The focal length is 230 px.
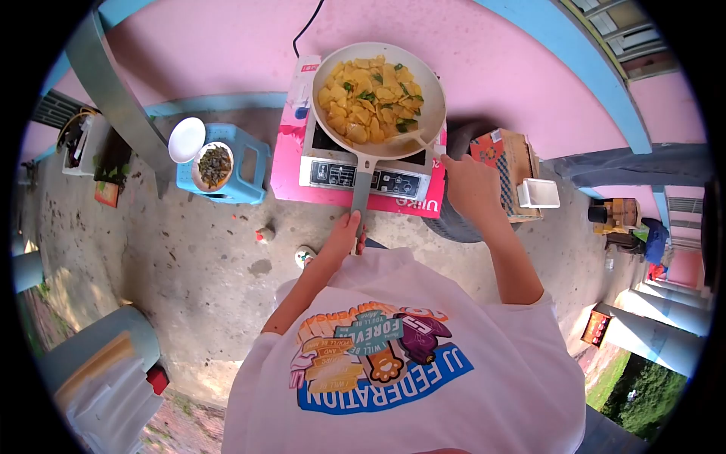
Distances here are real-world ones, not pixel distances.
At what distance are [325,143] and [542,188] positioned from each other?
0.866m

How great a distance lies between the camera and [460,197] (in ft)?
0.995

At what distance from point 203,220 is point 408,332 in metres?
1.500

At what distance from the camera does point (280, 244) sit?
4.390 ft

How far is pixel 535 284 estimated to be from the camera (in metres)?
0.276

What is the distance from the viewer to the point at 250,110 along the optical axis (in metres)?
1.176

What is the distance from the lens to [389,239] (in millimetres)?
1476

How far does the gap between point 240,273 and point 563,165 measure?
3.068 metres

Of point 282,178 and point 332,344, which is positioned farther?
point 282,178

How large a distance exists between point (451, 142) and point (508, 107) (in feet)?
1.508

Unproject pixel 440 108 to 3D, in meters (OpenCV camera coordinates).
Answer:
(0.191, -0.320, 0.512)

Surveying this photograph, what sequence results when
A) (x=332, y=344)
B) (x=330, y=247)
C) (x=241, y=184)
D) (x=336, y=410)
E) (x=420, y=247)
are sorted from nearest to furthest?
1. (x=336, y=410)
2. (x=332, y=344)
3. (x=330, y=247)
4. (x=241, y=184)
5. (x=420, y=247)

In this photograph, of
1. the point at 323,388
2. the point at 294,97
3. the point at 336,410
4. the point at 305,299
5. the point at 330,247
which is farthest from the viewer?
the point at 294,97

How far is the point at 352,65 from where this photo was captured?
0.495 meters

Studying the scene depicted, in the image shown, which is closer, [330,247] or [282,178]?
[330,247]

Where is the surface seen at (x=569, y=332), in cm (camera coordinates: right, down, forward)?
(282.1, 136.1, 205.6)

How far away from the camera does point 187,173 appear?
0.748m

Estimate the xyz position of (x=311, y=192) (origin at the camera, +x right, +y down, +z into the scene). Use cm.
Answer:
(-15.6, -12.0, 65.4)

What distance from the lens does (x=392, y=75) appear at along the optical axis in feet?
1.723

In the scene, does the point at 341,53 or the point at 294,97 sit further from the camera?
the point at 294,97

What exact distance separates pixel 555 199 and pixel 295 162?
104.7cm

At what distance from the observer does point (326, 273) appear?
1.318 ft

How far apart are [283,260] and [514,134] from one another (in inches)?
56.57
